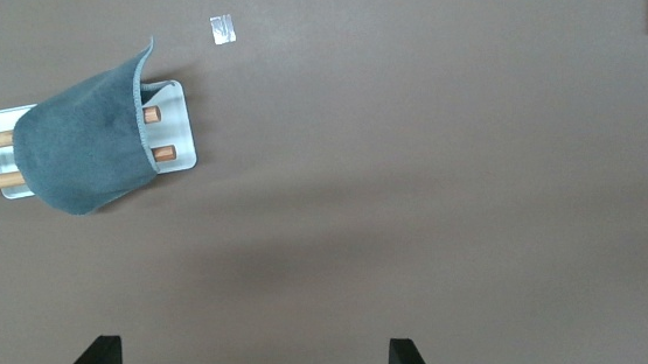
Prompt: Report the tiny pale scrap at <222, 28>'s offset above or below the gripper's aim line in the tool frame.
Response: up: 7.9 inches

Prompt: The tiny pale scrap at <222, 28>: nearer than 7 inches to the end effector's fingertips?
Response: no

